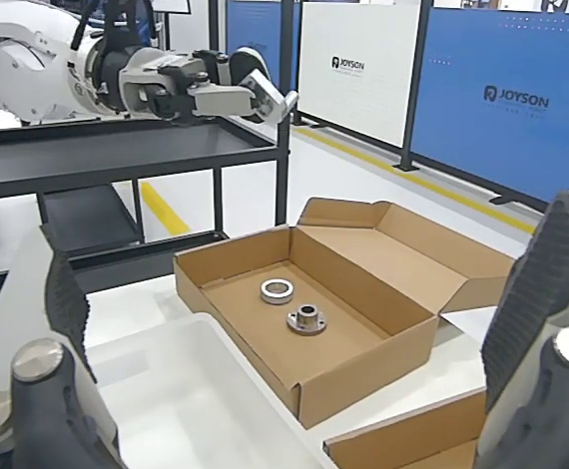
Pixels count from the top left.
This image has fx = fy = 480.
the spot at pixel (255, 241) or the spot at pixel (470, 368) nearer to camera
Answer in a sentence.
I'd say the spot at pixel (470, 368).
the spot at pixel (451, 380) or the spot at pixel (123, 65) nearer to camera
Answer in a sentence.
I'd say the spot at pixel (123, 65).
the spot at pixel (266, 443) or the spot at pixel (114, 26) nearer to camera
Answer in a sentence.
I'd say the spot at pixel (114, 26).
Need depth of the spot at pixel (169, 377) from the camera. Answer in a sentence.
It's about 554 mm away.
